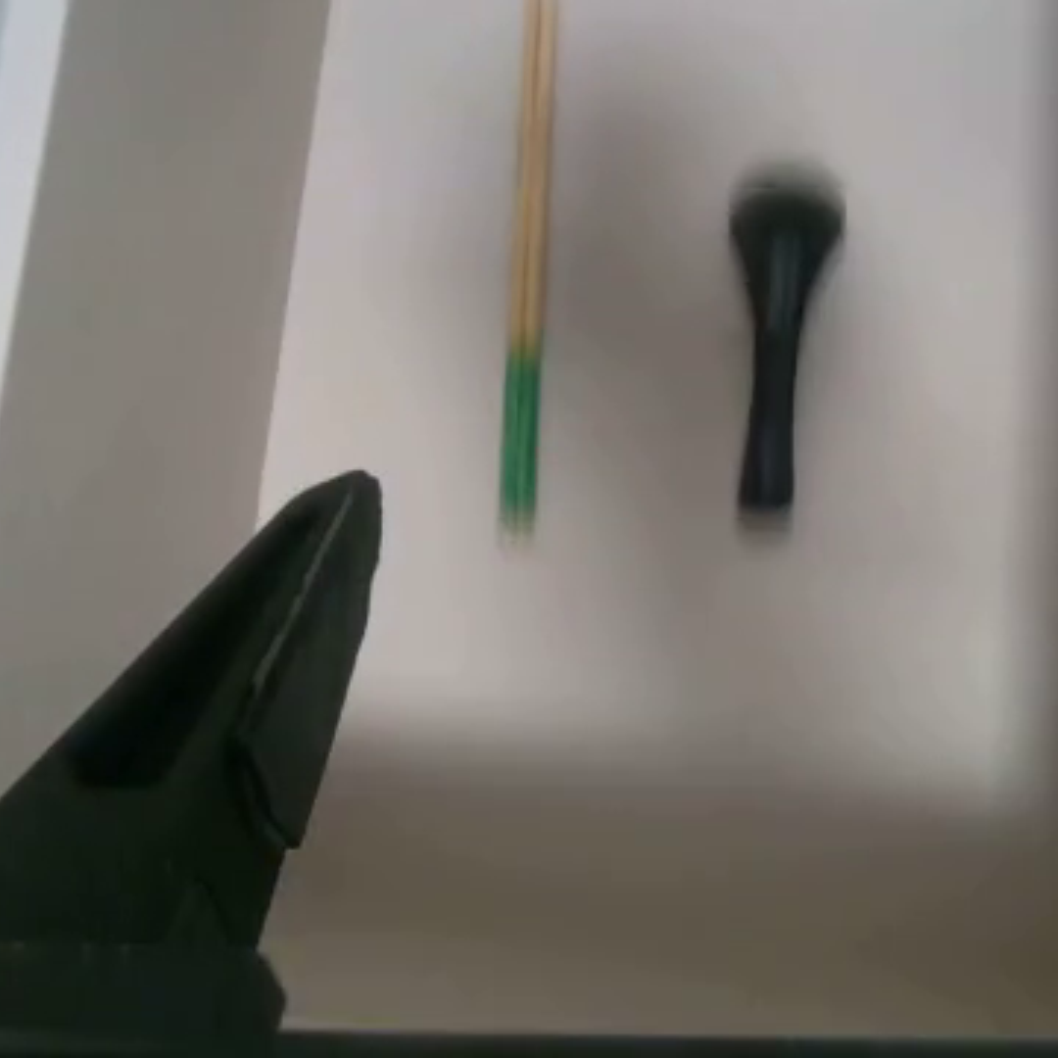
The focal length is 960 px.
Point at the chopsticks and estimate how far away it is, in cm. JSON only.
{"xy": [524, 280], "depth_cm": 40.5}
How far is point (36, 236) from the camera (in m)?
0.26
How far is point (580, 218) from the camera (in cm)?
41.2
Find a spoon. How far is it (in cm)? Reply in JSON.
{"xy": [774, 339], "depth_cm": 38.9}
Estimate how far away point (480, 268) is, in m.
0.41
